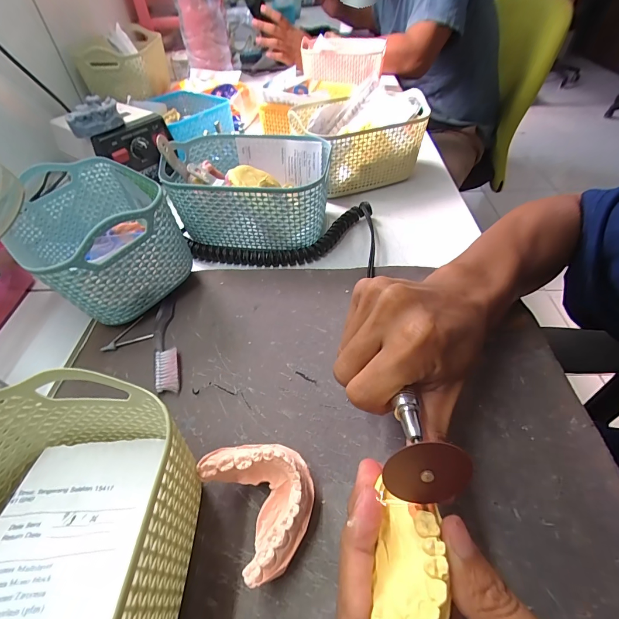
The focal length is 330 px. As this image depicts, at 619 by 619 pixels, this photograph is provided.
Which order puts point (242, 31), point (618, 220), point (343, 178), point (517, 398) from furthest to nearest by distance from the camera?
point (242, 31) > point (343, 178) > point (618, 220) > point (517, 398)

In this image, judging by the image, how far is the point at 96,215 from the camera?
0.374 m

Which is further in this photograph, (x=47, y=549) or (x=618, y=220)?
(x=618, y=220)

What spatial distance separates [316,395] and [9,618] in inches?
7.21

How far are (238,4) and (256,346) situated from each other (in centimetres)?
140.0

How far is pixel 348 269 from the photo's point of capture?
0.341m

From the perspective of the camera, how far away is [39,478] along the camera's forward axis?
0.186 m

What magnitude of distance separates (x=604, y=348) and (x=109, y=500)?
21.56 inches

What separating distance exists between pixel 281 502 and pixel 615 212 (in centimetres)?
36.3

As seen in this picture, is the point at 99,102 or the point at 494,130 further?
the point at 494,130

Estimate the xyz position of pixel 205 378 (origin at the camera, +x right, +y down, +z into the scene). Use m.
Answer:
(-0.083, 0.055, 0.265)

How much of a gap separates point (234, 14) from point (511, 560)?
5.326 ft

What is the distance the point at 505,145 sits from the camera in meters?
1.141

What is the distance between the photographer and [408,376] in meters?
0.163

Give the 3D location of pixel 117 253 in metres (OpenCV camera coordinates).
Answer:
(-0.145, -0.043, 0.253)

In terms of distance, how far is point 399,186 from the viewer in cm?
45.6

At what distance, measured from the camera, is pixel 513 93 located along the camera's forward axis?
1129mm

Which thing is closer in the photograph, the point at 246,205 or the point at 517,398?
the point at 517,398

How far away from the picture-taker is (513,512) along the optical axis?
0.197 m

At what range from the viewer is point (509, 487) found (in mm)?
207

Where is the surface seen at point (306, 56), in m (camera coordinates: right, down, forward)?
(-0.005, -0.513, 0.676)

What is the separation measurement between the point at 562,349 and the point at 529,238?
0.812 ft

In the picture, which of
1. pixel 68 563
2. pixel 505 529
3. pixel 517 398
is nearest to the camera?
pixel 68 563
